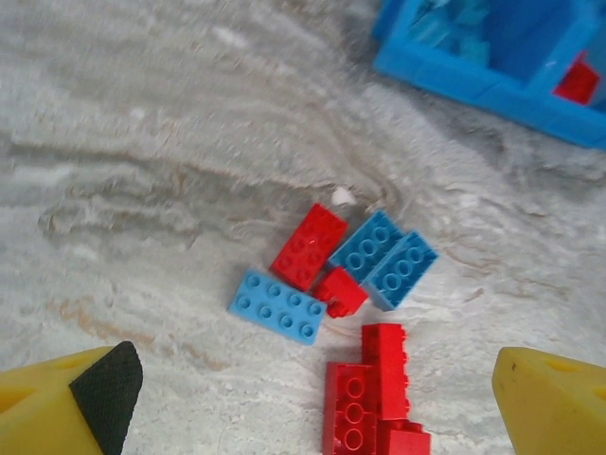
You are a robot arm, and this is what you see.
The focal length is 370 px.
**Question:** To end up at the loose legos, should the bin at pixel 474,76 be nudged left or right?
**Answer:** Left

**Question:** Which direction in the image, down or up, should the loose legos be moved toward the bin at pixel 474,76?
**Answer:** Up

